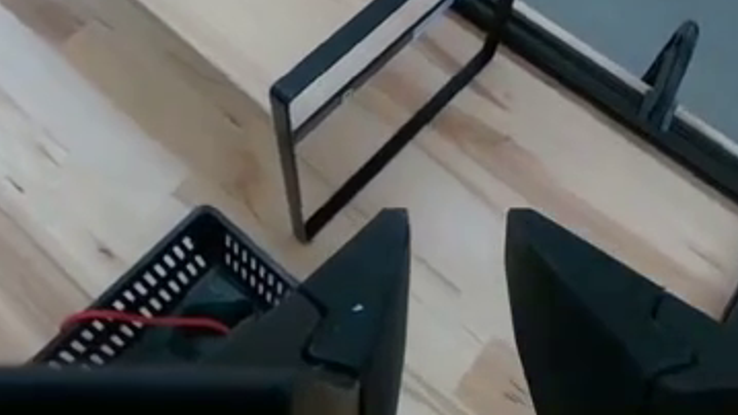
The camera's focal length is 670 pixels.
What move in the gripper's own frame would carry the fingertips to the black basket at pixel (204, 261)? left: 0.126 meters / down: 0.164 meters / forward: 0.248 meters
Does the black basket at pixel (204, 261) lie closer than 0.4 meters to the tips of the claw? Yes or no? yes
